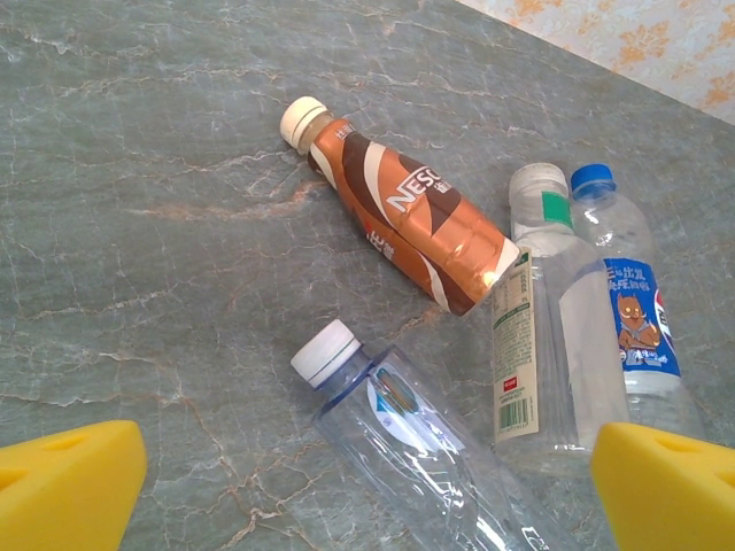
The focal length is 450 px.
> Which is nearer to bumping into the bottom border of the picture: the green-and-white label seen at [516, 344] or the cream cap seen at [303, 121]?
the green-and-white label
> Which side of the green-and-white label seen at [516, 344] needs a block so the cream cap seen at [303, 121] can't slide sideways into it, right or left, from the camera's view?
left
> Printed on a clear overhead transparency and flipped over, which side of the green-and-white label seen at [516, 344] would the cream cap seen at [303, 121] show up on, left or right?
right
> For a grab at the centre of this view, which way should the robot correct to get the blue label seen at [626, 310], right or left?
right
> In top-left-origin pixel coordinates, is the y of the cream cap seen at [303, 121] minus the y of the blue label seen at [626, 310] positive or negative?
negative
> To close the horizontal gap between the blue label seen at [626, 310] and the gripper by moving only the blue label seen at [626, 310], should it be shifted right or left?
left
